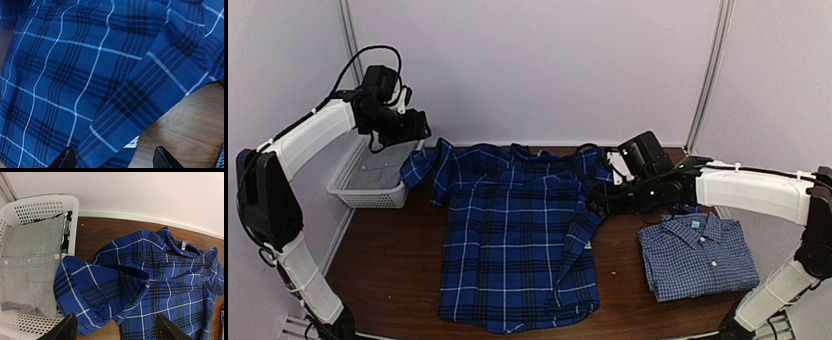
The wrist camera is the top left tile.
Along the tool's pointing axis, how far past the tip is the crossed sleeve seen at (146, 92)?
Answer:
About 0.11 m.
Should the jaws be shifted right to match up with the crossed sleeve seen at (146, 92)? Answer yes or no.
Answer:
yes
